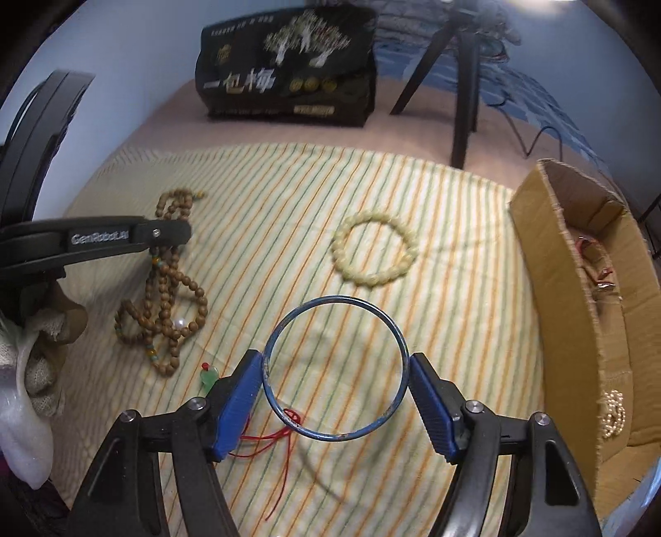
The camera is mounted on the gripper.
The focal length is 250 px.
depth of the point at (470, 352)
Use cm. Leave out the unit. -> 13.5
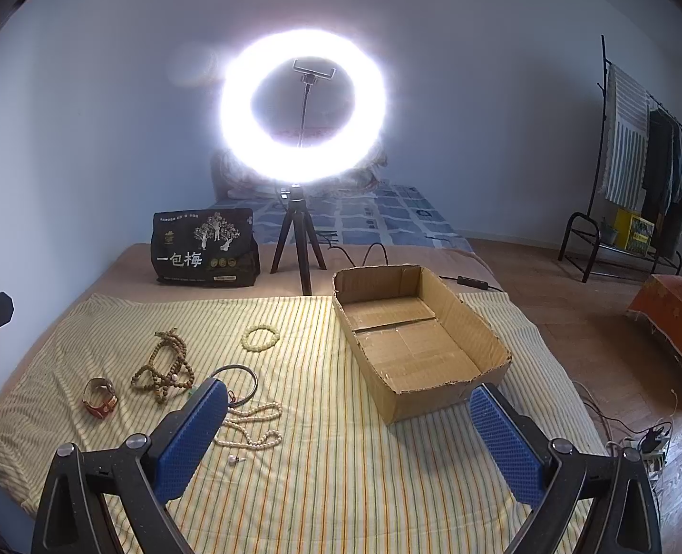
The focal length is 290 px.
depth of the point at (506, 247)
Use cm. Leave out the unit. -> 175.1
